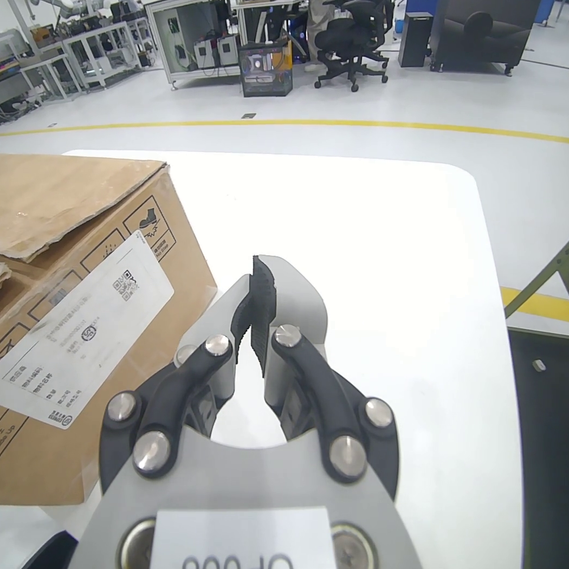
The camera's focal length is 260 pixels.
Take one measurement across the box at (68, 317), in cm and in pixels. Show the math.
Physical size ≈ 27.4 cm
Opposite edges: (57, 503), (78, 157)
Apparent size = sqrt((78 - 57)^2 + (503 - 157)^2) = 347 px
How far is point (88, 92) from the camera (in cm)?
390.4
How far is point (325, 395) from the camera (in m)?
0.069
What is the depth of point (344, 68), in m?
2.391
